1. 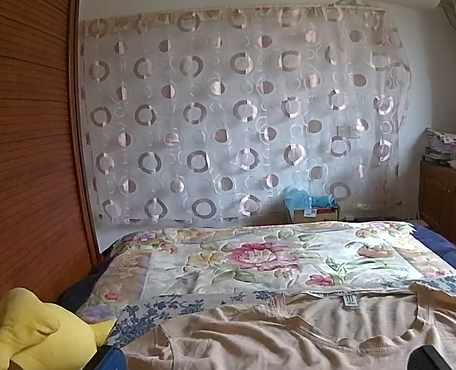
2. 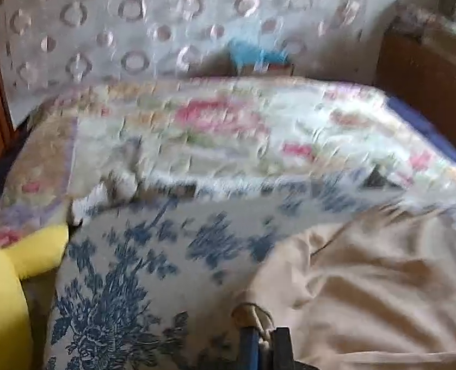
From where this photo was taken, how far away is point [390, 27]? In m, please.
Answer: 1.87 meters.
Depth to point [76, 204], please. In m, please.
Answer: 0.61 meters.
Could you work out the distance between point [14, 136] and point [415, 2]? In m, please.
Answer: 2.35 meters.
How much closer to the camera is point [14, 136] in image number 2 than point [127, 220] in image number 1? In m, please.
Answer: 1.28 meters.
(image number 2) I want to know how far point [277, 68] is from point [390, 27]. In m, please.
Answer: 0.90 meters.
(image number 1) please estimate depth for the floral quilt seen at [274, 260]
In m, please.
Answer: 1.20 meters.
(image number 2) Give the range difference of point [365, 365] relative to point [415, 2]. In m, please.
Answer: -1.65 meters.
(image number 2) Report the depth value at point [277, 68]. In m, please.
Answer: 1.74 meters.
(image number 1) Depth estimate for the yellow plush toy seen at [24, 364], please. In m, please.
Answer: 0.43 meters.
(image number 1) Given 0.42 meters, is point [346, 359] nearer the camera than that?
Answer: Yes.
